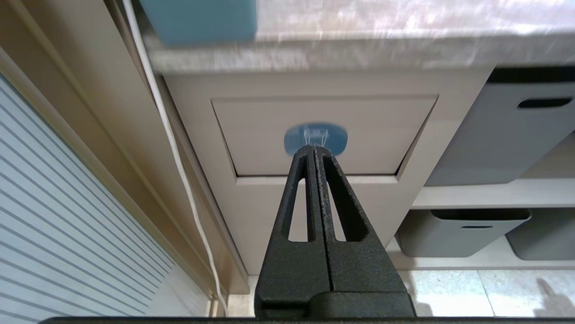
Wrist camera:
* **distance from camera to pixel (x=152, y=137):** 0.367 m
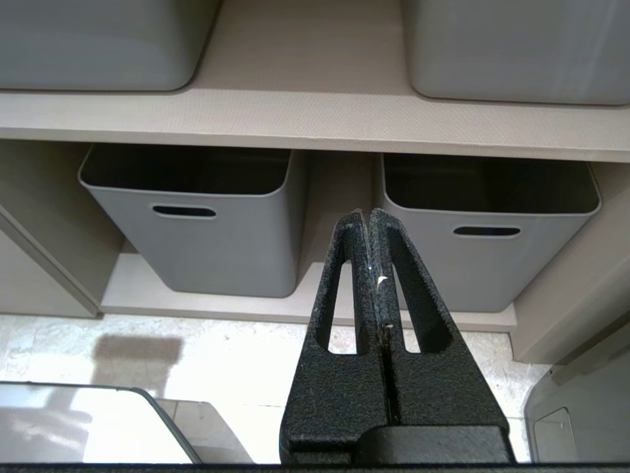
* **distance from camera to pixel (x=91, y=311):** 0.722 m
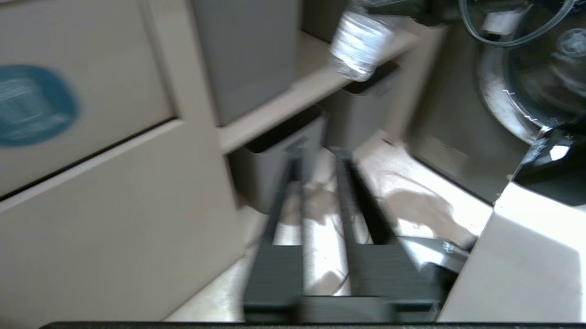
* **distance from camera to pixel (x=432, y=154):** 1.076 m
